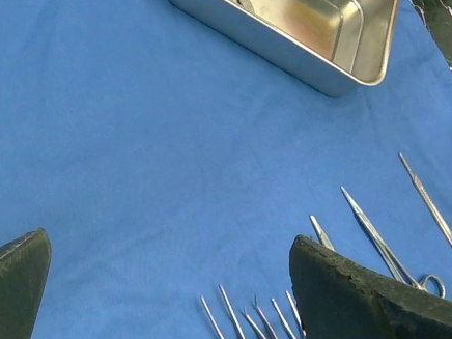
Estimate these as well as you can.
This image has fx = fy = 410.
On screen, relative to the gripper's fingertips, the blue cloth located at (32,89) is higher.
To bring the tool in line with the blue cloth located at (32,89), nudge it left.
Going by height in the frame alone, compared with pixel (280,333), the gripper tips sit higher.
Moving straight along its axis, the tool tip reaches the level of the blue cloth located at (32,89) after 18 centimeters.
